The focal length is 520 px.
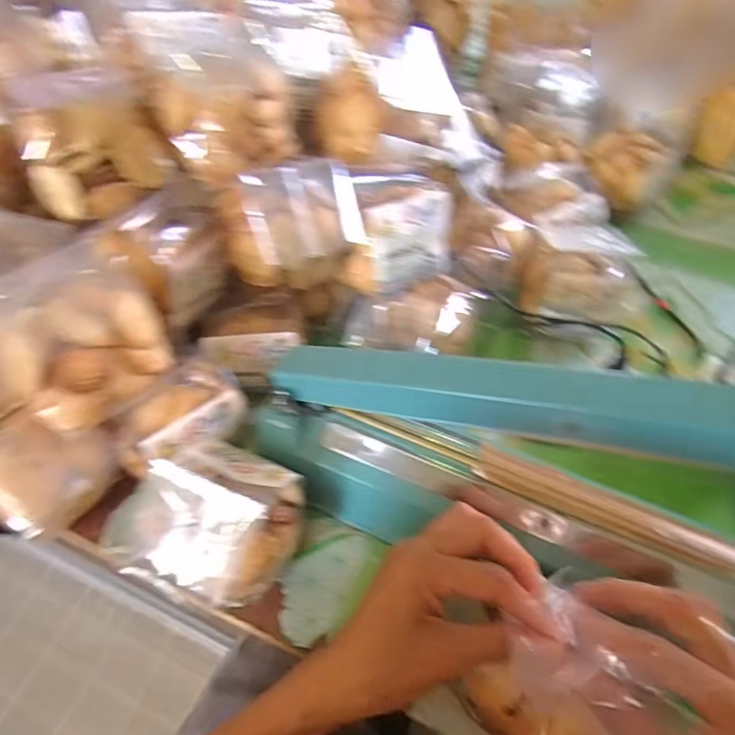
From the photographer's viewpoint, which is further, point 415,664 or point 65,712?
point 65,712

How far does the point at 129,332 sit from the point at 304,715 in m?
0.242

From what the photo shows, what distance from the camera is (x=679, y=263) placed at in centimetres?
58.0

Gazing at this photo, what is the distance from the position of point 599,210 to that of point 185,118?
0.388 m

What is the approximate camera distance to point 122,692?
85.6 centimetres

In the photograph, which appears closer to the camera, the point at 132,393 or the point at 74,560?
the point at 132,393

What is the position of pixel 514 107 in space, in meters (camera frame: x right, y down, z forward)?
(0.173, -0.306, 0.612)

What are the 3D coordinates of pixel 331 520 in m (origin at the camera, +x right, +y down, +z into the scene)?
(-0.027, 0.118, 0.400)

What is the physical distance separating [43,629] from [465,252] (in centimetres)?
95.2

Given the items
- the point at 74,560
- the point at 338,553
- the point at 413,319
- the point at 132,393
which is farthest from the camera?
the point at 74,560

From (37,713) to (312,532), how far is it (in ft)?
2.586

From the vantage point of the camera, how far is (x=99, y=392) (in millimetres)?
328

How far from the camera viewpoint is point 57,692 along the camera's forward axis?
85.4 cm

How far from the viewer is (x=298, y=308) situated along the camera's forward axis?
0.449 metres

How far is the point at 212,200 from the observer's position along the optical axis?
38.7cm

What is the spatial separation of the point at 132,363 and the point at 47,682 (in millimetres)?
832

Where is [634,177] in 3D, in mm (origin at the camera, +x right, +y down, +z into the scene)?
(295, -210, 575)

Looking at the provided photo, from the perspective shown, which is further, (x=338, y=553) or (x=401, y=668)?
(x=338, y=553)

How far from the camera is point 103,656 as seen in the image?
2.883 ft

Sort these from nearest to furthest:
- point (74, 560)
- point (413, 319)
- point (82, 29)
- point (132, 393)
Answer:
point (132, 393) < point (413, 319) < point (82, 29) < point (74, 560)

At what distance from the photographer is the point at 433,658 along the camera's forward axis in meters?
0.256

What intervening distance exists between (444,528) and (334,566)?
12.7 centimetres

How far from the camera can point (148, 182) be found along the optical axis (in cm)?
37.2
